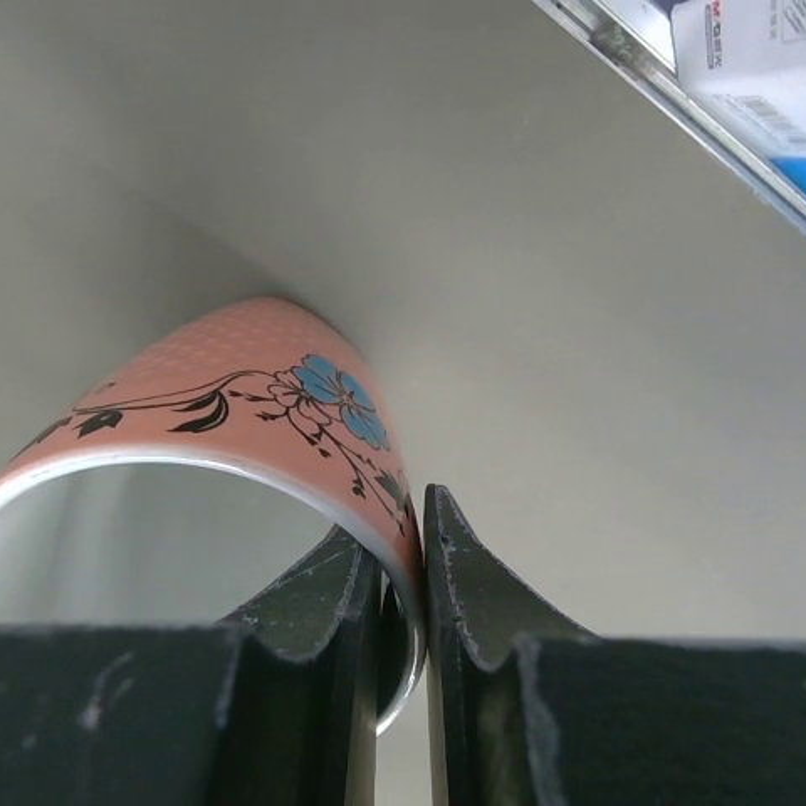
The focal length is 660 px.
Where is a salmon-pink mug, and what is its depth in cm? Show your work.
Pixel: (249, 474)
Endpoints: (30, 443), (417, 536)
Size in pixels = √((417 - 30)² + (536 - 443)²) = 398 px
True size ≈ 6.3 cm
Depth = focal length × true size / size in pixels = 660 × 6.3 / 398 = 10.4 cm
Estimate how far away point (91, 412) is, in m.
0.106
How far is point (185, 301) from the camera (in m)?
0.190
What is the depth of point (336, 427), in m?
0.119
